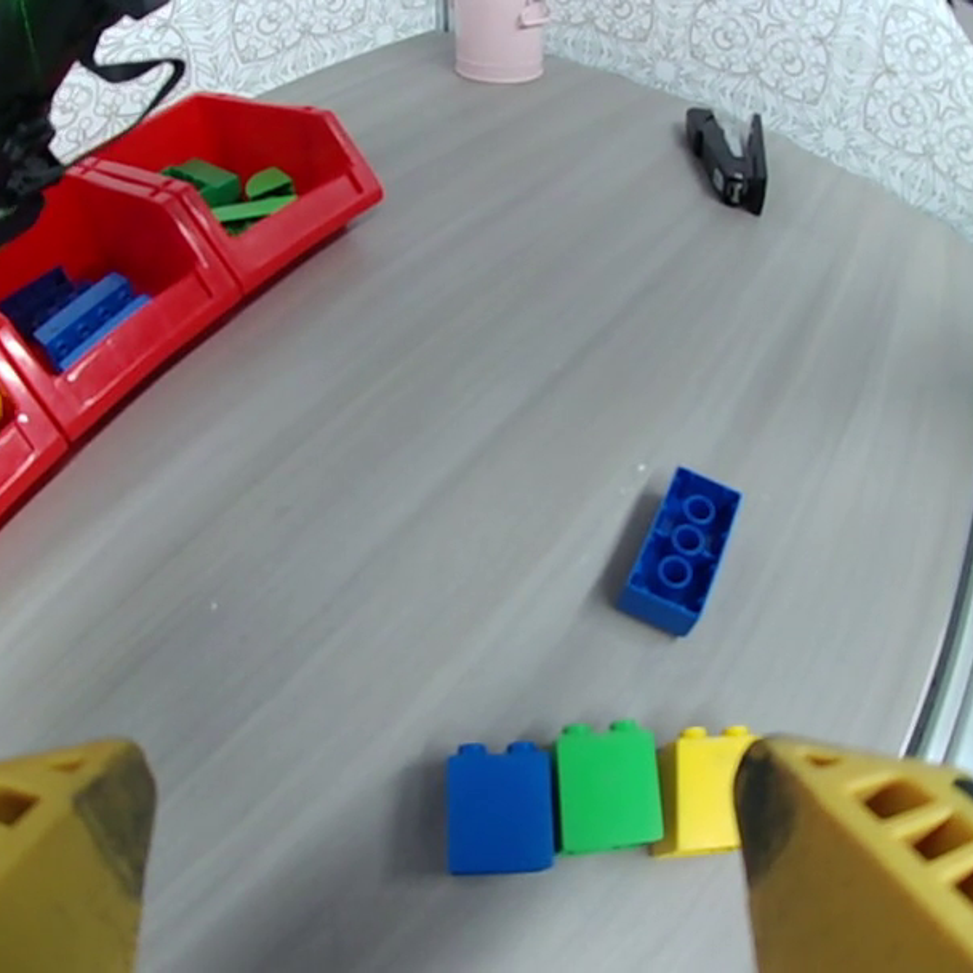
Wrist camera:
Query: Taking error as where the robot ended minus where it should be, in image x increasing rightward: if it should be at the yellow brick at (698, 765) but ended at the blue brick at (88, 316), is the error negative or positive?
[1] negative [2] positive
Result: [1]
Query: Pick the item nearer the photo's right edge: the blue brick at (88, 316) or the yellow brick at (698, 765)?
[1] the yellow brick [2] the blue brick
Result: [1]
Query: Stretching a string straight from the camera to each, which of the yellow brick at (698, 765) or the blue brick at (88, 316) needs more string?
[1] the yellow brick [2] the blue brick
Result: [2]
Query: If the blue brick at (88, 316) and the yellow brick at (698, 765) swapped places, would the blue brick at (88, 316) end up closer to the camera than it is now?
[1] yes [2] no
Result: [1]
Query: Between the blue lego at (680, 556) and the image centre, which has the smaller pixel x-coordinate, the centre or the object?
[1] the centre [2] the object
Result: [1]
